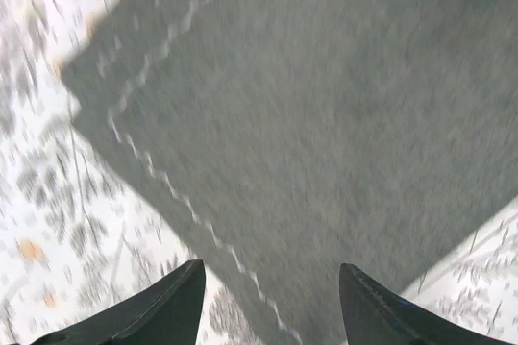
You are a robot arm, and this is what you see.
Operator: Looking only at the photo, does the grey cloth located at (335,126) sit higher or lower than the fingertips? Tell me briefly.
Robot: In the photo, the grey cloth located at (335,126) appears higher than the fingertips.
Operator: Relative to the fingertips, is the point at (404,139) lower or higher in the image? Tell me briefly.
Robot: In the image, the point at (404,139) appears higher than the fingertips.
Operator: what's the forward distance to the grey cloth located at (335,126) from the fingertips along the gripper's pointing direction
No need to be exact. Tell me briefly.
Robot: Estimated 11cm.
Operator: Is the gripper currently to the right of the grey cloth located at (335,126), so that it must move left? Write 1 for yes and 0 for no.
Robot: 0
